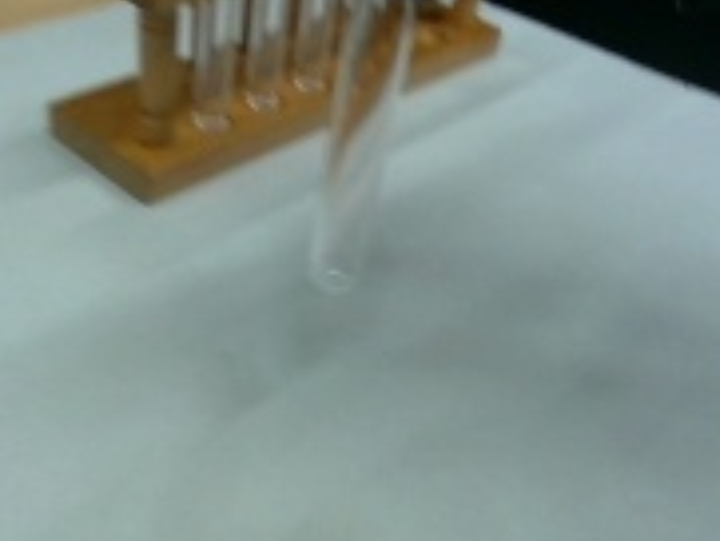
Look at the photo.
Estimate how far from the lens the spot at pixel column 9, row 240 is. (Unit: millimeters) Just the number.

298

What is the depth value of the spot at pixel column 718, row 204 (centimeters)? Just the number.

39.1

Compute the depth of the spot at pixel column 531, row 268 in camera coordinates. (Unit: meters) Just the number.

0.333

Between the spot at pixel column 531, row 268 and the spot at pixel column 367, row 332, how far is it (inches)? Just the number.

3.1

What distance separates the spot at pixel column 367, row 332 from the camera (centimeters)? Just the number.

29.1

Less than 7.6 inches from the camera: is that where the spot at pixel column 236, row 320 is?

no

